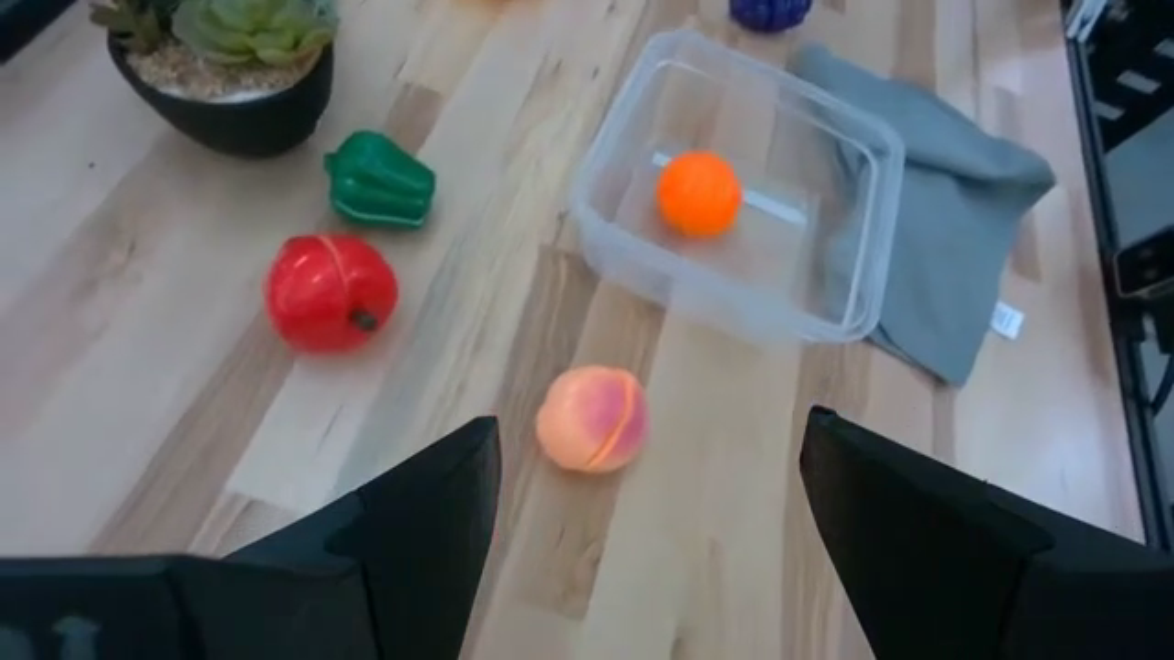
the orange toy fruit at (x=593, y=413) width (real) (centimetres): 5.2
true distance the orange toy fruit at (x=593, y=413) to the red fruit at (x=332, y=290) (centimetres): 13.0
